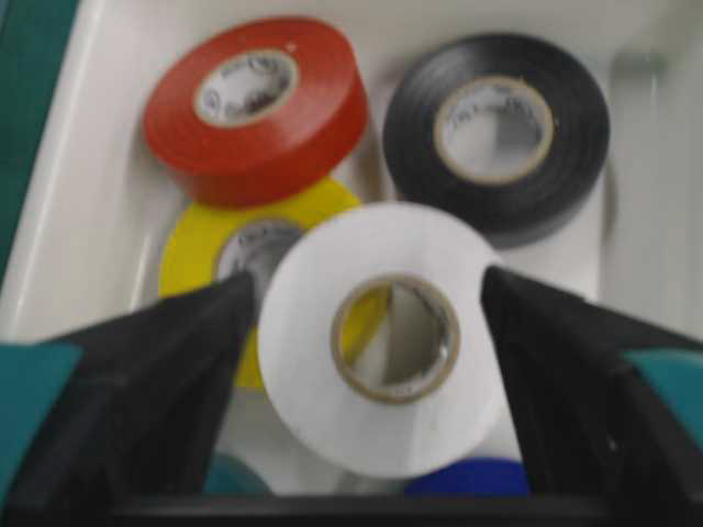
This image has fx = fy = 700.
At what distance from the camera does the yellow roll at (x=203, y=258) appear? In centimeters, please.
22.5
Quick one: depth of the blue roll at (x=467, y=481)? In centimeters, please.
19.2
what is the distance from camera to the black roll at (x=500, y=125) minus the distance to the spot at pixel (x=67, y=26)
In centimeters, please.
-5.6
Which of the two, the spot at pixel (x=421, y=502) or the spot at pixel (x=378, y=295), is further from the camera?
spot at pixel (x=378, y=295)
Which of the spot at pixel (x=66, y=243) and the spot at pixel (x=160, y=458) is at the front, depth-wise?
spot at pixel (x=160, y=458)
